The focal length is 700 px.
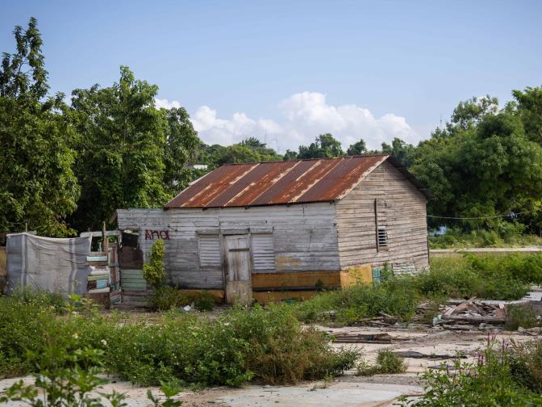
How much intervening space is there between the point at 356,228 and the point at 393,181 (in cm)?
308

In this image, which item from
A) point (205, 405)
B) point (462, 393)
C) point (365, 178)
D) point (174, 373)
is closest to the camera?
point (462, 393)

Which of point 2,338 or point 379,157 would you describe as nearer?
point 2,338

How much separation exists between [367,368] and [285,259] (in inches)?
414

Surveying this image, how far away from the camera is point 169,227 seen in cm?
2299

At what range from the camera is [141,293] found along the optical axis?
74.3ft

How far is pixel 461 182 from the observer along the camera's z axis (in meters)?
41.1

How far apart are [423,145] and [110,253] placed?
121 ft

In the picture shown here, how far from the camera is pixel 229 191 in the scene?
23.0 meters

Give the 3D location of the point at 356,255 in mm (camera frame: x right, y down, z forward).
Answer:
(2576, 1560, 20917)

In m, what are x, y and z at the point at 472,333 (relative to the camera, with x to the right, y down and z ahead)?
(4.00, 2.58, 13.78)

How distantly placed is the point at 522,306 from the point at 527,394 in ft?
23.3

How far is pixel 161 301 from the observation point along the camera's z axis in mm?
21336

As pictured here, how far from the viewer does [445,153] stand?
139 feet

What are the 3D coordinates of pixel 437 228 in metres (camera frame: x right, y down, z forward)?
(10.54, 1.61, 43.93)

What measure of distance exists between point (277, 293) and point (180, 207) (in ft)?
14.2

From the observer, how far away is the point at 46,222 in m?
21.8

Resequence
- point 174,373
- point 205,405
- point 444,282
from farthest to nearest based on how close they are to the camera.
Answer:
point 444,282, point 174,373, point 205,405

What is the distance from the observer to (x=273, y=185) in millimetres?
22631

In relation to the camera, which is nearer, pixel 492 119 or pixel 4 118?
pixel 4 118

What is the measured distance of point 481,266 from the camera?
21.3 meters

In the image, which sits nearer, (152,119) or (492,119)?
(152,119)

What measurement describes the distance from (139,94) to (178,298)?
34.6ft
